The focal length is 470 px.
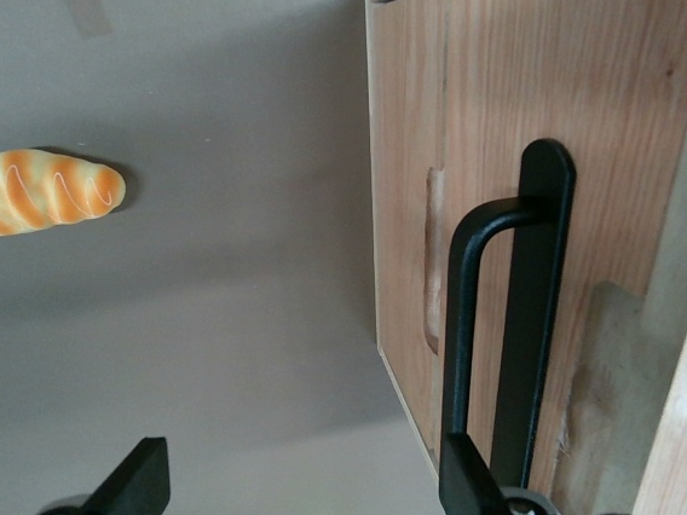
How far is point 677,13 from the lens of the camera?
10.8 cm

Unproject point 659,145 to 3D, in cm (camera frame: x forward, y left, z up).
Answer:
(11.6, -7.8, 2.7)

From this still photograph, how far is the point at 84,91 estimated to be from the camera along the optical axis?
355 mm

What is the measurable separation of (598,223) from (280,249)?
12.69 inches

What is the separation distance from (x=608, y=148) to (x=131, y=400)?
480 mm

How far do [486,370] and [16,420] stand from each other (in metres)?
0.467

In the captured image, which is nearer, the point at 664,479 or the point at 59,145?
the point at 664,479

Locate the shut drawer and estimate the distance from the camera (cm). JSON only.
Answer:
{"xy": [529, 119], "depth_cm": 17.1}

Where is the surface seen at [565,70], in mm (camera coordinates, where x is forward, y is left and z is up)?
(148, -69, 58)

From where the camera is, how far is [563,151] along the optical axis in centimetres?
15.2

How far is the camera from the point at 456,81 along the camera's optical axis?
0.227 metres

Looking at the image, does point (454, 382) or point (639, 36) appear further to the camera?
point (454, 382)

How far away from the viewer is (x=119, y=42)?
348 mm

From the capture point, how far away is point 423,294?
12.54 inches

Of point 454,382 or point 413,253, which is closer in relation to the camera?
point 454,382

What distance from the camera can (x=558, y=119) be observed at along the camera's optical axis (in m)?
0.155

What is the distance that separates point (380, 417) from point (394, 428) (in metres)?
0.027

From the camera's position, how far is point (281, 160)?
0.402 meters
